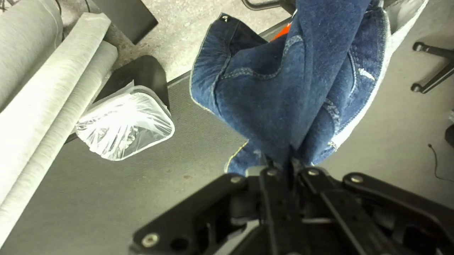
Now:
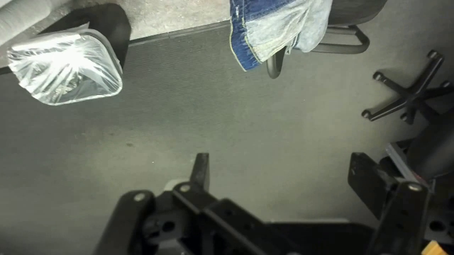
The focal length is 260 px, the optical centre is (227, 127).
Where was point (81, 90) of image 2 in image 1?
[140, 140]
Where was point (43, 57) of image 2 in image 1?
[103, 120]
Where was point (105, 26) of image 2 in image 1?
[145, 78]
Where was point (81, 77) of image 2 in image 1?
[136, 129]
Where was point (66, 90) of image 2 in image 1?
[128, 144]
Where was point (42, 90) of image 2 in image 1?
[108, 150]
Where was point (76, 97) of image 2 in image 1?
[138, 148]
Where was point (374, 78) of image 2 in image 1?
[415, 50]
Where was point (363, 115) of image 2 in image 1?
[413, 90]
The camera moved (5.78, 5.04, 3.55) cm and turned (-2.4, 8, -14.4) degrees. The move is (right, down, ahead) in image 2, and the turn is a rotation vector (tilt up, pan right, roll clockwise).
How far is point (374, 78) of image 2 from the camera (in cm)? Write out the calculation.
Same point in image 1: (415, 50)
Lens distortion: small
With the camera's turn undone = (415, 50) rotated by (2.4, -8, 14.4) degrees = (379, 87)
Shift in y = 87 - 78 = 9 px, too small to triangulate
Estimated depth ~ 186.6 cm
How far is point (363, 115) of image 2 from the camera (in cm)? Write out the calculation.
Same point in image 1: (413, 90)
Lens distortion: small
With the camera's turn undone = (413, 90) rotated by (2.4, -8, 14.4) degrees = (368, 122)
Shift in y = 122 - 115 = 7 px, too small to triangulate
Estimated depth ~ 210.7 cm
